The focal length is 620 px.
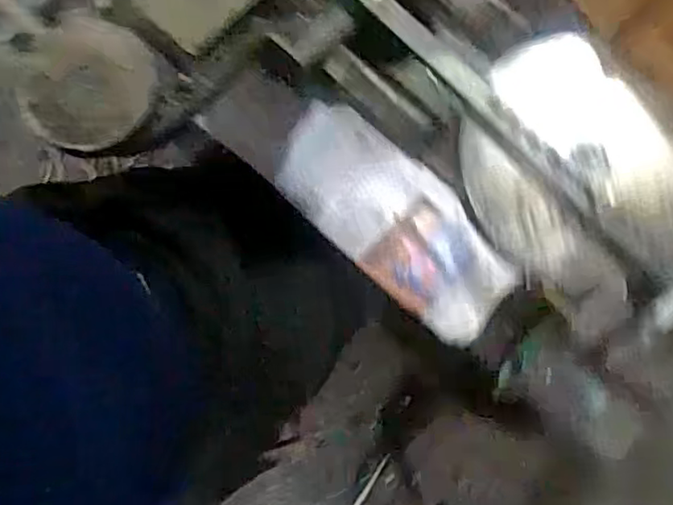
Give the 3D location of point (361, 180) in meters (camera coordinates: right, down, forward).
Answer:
(0.024, -0.069, 0.599)

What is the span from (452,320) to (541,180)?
7.02 inches

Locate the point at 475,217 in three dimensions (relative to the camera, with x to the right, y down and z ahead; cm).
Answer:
(11.2, -2.9, 51.0)

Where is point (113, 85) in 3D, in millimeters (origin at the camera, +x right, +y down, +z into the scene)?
(-168, -125, 461)

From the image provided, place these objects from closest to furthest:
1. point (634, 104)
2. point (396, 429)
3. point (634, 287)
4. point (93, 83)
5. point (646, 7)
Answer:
point (93, 83) < point (634, 104) < point (634, 287) < point (646, 7) < point (396, 429)

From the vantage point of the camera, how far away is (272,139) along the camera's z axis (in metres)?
0.652

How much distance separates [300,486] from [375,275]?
0.896 m

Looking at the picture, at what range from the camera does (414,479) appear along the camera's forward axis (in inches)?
49.27

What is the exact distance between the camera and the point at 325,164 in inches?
23.96

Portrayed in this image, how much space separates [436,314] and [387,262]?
0.227 feet

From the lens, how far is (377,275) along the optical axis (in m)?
0.615

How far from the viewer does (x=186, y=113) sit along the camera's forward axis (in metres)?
0.488

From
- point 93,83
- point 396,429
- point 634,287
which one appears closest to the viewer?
point 93,83

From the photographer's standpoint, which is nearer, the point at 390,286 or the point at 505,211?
the point at 505,211

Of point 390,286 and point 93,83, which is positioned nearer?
point 93,83

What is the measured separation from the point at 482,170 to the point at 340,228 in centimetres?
17.6

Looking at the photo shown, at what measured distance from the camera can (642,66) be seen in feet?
2.191

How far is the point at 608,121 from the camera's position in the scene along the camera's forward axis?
519 millimetres

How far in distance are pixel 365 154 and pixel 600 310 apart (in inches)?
10.56

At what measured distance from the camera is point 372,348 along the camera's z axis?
124.9 centimetres

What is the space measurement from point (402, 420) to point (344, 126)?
2.736 feet

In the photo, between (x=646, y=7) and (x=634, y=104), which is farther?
(x=646, y=7)

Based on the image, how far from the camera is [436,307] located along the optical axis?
23.73 inches
